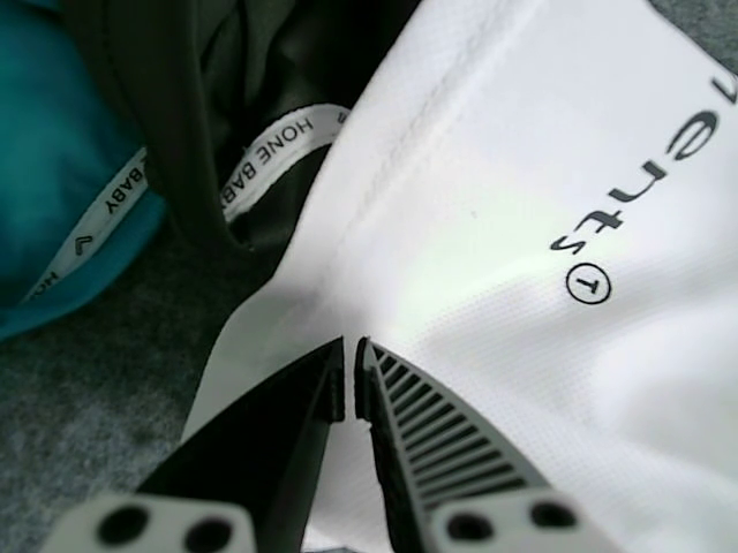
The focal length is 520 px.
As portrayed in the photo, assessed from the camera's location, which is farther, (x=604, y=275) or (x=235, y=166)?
(x=604, y=275)

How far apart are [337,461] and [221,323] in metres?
0.047

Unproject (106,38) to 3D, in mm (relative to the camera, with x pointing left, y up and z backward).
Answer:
(46, 42, -91)

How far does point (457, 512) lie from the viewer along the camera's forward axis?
7.5 centimetres

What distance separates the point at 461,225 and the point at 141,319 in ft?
0.290

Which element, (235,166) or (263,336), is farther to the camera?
(263,336)

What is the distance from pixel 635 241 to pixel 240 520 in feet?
0.429

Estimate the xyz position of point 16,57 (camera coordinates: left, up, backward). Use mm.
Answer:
(86, 54, -127)

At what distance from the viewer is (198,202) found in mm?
96

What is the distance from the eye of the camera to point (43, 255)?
13.4 centimetres

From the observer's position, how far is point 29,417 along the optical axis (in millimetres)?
132

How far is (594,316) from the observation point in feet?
0.487

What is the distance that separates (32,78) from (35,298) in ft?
0.179

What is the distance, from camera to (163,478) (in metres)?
0.081

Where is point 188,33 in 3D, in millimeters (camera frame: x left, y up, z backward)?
(30, 41, -88)

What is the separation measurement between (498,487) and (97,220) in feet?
0.376

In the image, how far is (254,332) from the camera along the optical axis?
0.136 m

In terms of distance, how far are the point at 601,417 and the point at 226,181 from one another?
0.387 feet

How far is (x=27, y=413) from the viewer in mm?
132

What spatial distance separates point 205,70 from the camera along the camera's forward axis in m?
0.114
